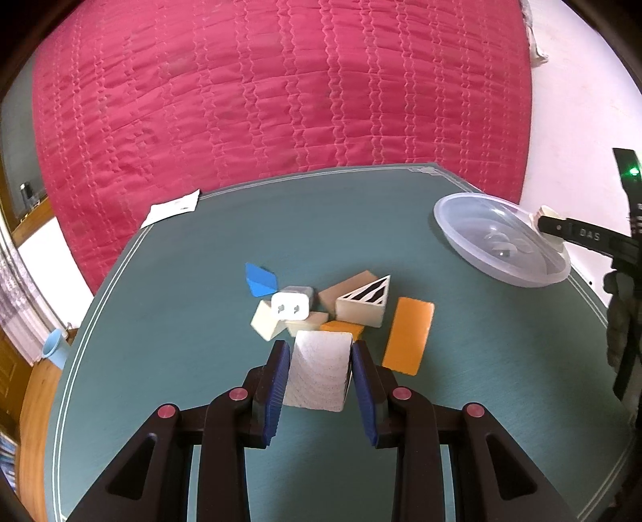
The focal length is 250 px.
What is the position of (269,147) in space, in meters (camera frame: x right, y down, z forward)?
(-0.128, -0.321, 0.520)

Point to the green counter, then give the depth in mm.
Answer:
[169, 321], 238 mm

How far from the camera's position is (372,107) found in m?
0.493

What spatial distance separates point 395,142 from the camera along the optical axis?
563mm

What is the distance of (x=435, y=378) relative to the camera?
0.172 meters

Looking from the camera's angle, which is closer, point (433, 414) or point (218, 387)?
point (433, 414)

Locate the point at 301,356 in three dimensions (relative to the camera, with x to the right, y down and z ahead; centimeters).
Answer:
(-1.0, 3.6, 11.6)

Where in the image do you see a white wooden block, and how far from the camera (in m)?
(319, 372), 0.110 m

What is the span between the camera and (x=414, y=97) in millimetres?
483

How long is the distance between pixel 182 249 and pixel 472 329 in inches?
16.17

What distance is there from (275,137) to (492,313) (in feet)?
1.830

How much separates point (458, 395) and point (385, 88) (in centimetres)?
64.8

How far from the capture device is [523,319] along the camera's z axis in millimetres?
198

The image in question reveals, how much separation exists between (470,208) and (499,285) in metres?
0.170

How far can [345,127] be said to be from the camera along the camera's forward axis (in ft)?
1.717

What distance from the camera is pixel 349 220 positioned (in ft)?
1.194

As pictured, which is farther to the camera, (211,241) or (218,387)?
(211,241)

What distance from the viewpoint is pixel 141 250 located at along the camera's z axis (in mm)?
371

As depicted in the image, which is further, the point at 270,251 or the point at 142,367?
the point at 270,251
